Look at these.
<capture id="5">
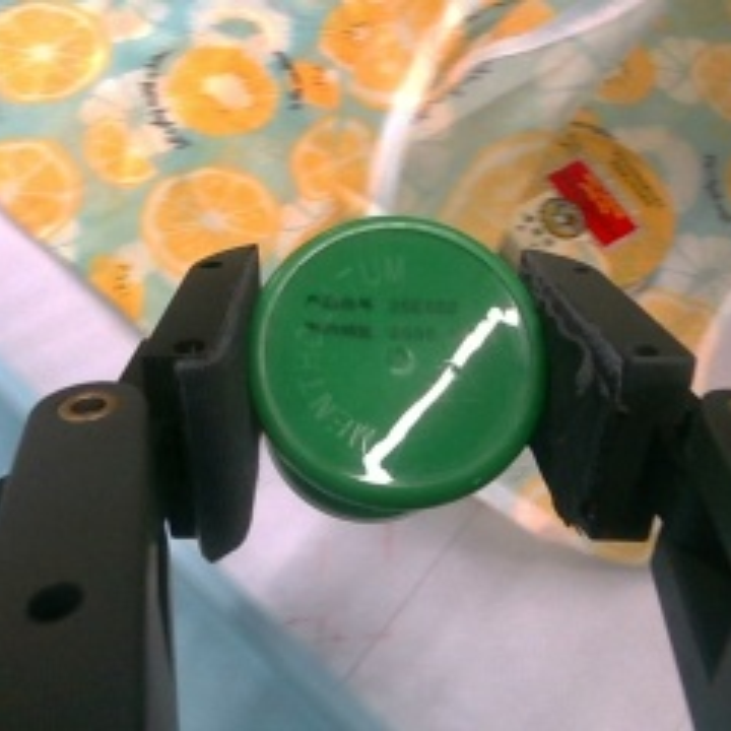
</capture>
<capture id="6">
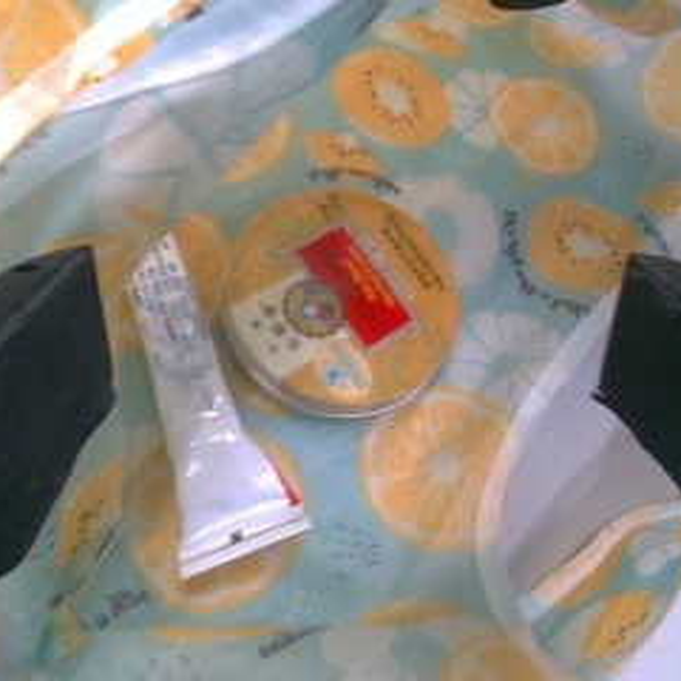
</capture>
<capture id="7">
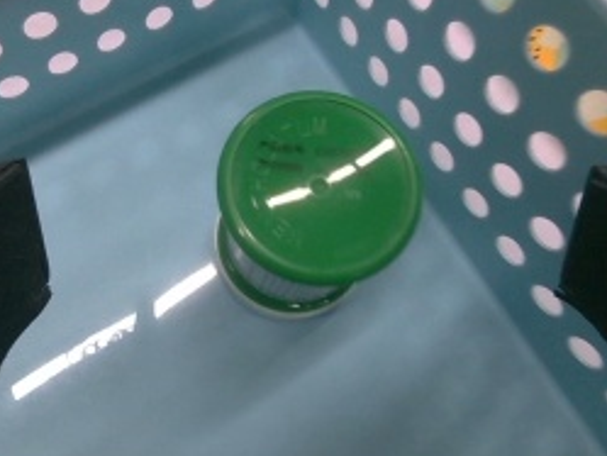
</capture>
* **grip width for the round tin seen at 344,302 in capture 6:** 0.069 m.
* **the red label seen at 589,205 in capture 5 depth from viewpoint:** 0.251 m.
